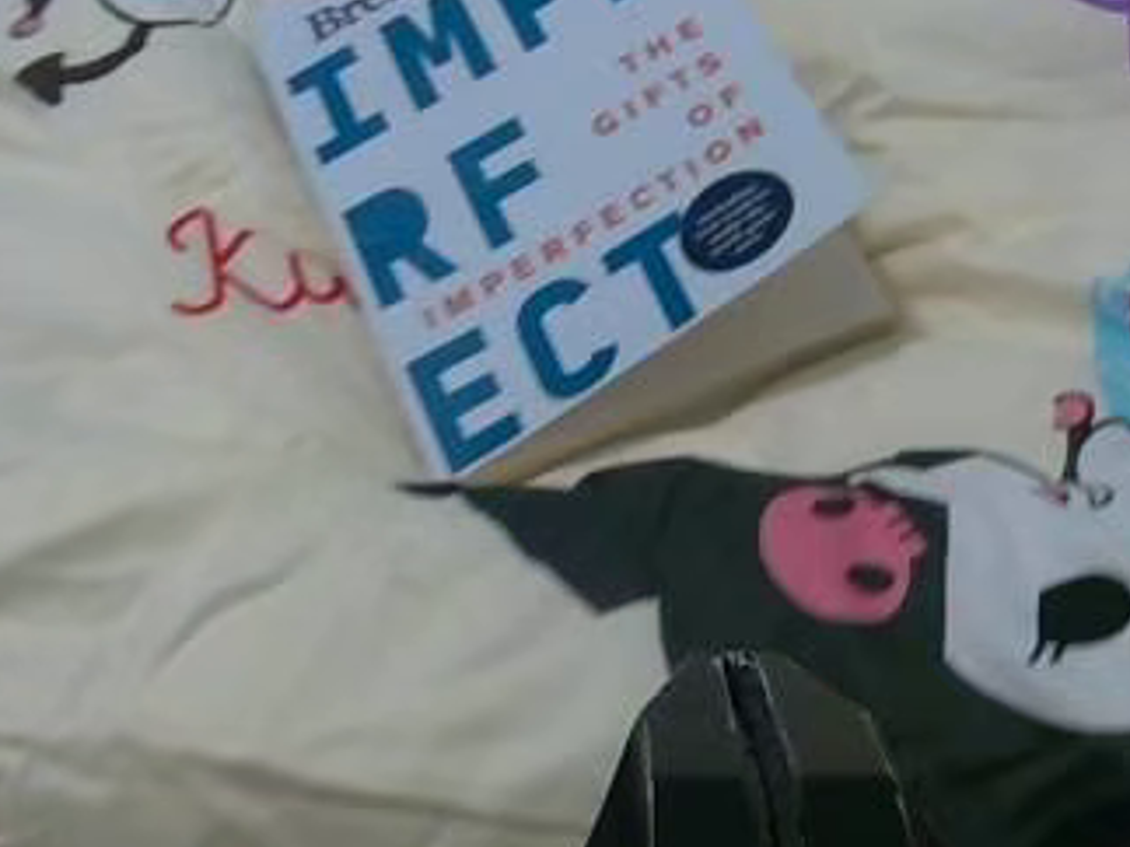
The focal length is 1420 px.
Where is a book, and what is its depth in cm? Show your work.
Pixel: (565, 124)
Opposite edges: (344, 251), (771, 48)
Size in pixels = √((771 - 344)² + (251 - 48)²) = 473 px
Physical size ≈ 13.9 cm
Distance = focal length × physical size / size in pixels = 1420 × 13.9 / 473 = 41.7 cm
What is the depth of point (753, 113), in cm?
40.1
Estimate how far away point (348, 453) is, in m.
0.38
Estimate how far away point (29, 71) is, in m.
0.45
